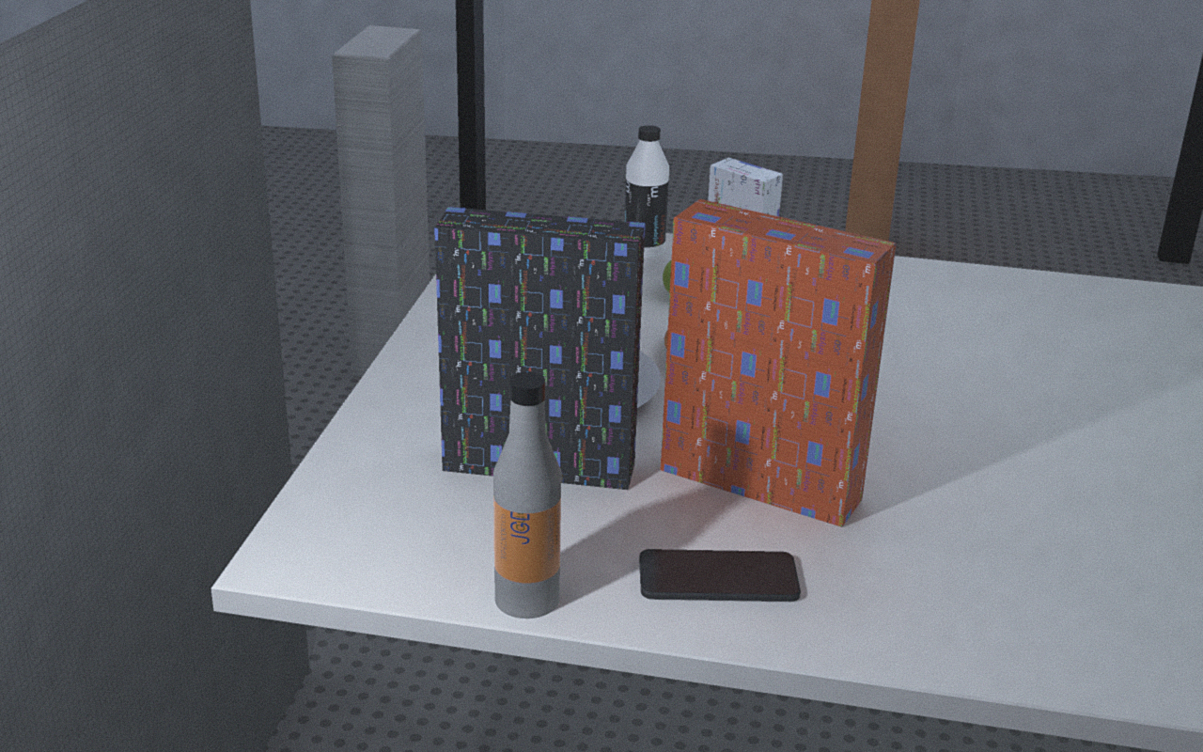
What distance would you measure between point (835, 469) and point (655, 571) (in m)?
0.211

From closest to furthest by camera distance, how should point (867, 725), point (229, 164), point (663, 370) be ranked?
1. point (663, 370)
2. point (229, 164)
3. point (867, 725)

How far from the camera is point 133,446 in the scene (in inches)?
74.73

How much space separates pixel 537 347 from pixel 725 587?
302 mm

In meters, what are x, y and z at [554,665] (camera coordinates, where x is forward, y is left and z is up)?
(2.704, 0.086, -0.536)

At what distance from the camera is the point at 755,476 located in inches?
59.02

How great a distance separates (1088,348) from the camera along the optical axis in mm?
1836

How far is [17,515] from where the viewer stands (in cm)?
164.1

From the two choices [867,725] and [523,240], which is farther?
[867,725]

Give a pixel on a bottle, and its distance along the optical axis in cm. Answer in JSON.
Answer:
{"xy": [527, 508], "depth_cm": 127.3}

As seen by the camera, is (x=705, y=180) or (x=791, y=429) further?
(x=705, y=180)

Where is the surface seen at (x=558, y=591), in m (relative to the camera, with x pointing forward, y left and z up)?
(1.346, 0.039, -0.198)

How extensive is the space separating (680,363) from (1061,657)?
18.09 inches

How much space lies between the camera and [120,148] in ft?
5.825

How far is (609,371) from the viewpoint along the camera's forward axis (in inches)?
57.44

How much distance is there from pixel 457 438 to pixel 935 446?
0.528 metres

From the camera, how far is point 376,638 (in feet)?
9.055

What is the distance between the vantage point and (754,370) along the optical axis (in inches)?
56.94
